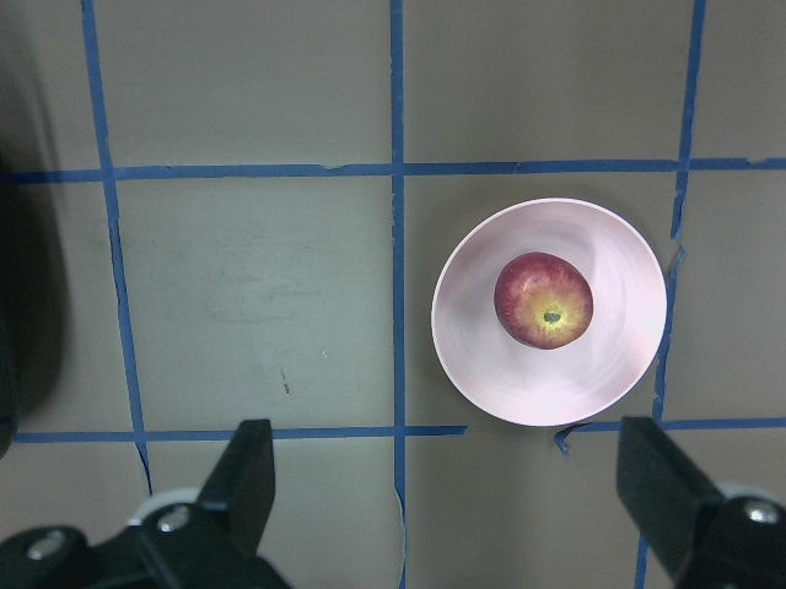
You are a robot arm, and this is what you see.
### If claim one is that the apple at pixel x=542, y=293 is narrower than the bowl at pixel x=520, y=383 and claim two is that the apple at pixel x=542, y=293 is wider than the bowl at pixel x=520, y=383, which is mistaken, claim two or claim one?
claim two

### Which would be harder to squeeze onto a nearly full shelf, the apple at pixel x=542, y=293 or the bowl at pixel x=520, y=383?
the bowl

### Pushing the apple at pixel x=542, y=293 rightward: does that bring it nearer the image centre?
no

